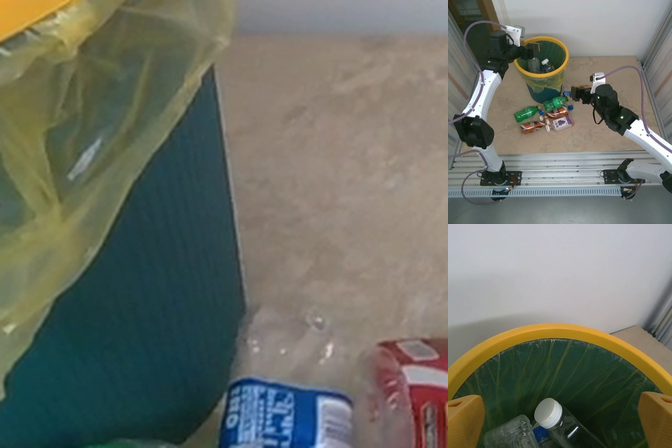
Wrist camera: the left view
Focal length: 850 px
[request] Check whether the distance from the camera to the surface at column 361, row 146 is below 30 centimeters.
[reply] No.
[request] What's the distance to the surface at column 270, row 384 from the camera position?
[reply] The camera's distance to the surface at column 270, row 384 comes out to 41.3 centimeters.
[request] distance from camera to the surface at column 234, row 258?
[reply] Relative to the camera, the surface at column 234, row 258 sits at a depth of 44.6 centimeters.
